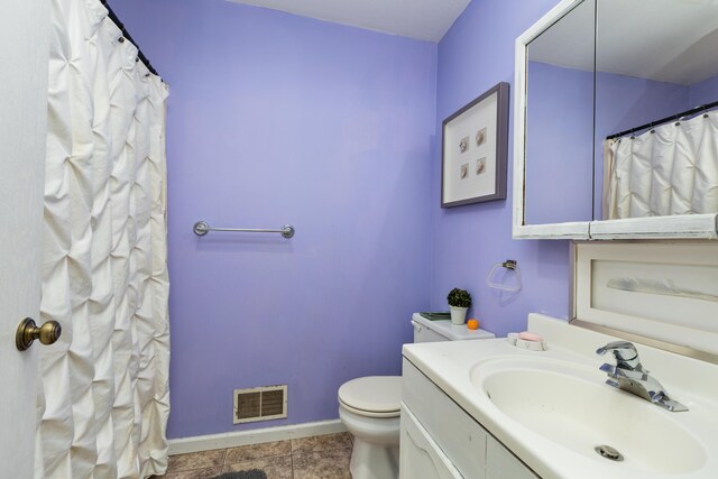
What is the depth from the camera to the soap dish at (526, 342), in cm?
98.4
